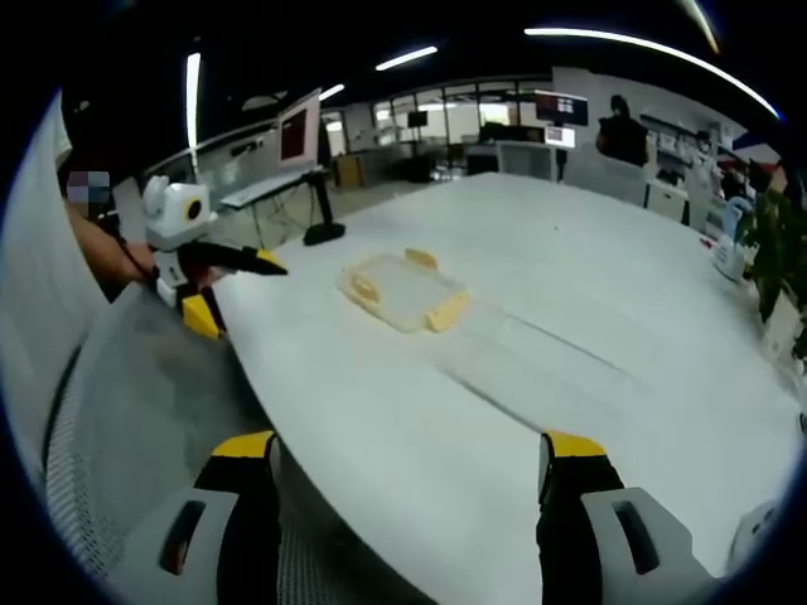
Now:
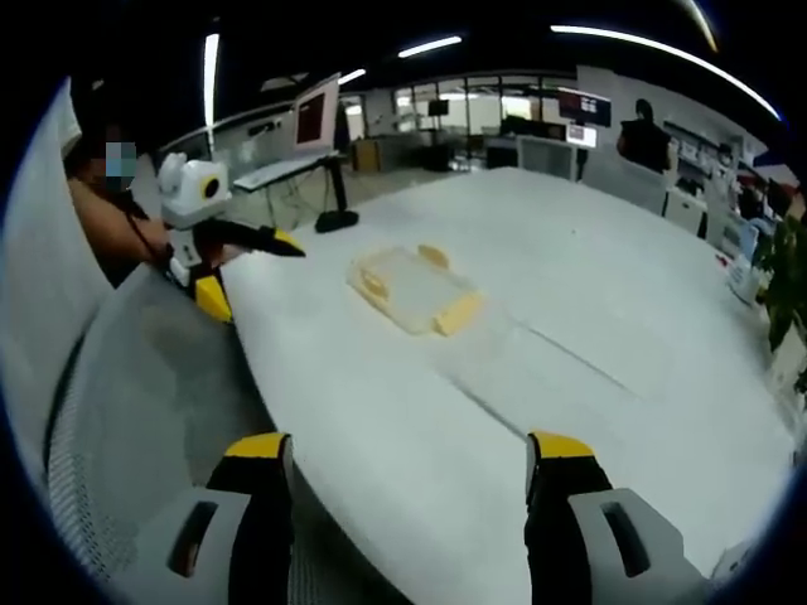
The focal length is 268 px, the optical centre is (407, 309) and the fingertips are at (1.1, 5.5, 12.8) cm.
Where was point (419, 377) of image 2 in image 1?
[415, 373]
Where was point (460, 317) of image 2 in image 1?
[451, 314]
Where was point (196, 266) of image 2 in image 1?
[182, 286]
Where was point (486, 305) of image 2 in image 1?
[475, 302]
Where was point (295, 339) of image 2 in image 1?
[287, 349]
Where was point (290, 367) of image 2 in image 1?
[286, 374]
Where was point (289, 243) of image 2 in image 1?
[272, 263]
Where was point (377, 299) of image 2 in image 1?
[368, 302]
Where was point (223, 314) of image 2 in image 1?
[210, 331]
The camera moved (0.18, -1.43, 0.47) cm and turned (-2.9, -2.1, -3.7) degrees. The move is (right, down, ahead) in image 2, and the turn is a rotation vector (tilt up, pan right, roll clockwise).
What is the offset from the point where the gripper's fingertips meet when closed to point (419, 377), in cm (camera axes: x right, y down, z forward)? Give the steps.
Same point in image 1: (415, 373)
Lens distortion: small
With the camera's turn undone = (415, 373) rotated by (2.9, 2.1, 3.7) degrees = (421, 360)
Disparity in y = 360 - 377 = -17 px
Pixels from centre = 360 - 309 = 51 px
Depth = (focal length * move down - pixels from centre * move ahead) / disparity = (268 * (-1.43) - 51 * 0.47) / (-17) = (-383.24 - 23.97) / (-17) = -407.21 / (-17) = 24.0 cm
Right of the camera = (x - centre x) * depth / focal length = (419 - 407) * 24.0 / 268 = 1.1 cm
Down from the camera = (y - centre y) * depth / focal length = (377 - 309) * 24.0 / 268 = 6.1 cm
Offset = (right, down, depth) - fingertips = (1.1, 6.1, 24.0) - (1.1, 5.5, 12.8) = (0.0, 0.6, 11.2) cm
Is that point where the fingertips would close? no
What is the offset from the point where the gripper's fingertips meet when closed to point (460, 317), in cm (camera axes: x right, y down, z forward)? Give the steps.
Same point in image 1: (451, 314)
Lens distortion: small
With the camera's turn undone = (451, 314) rotated by (2.9, 2.1, 3.7) degrees = (461, 304)
Disparity in y = 304 - 317 = -13 px
Pixels from centre = 304 - 309 = -5 px
Depth = (focal length * move down - pixels from centre * move ahead) / disparity = (268 * (-1.43) - (-5) * 0.47) / (-13) = (-383.24 - (-2.35)) / (-13) = -380.89 / (-13) = 29.3 cm
Right of the camera = (x - centre x) * depth / focal length = (460 - 407) * 29.3 / 268 = 5.8 cm
Down from the camera = (y - centre y) * depth / focal length = (317 - 309) * 29.3 / 268 = 0.9 cm
Offset = (right, down, depth) - fingertips = (5.8, 0.9, 29.3) - (1.1, 5.5, 12.8) = (4.7, -4.6, 16.5) cm
Is that point where the fingertips would close? no
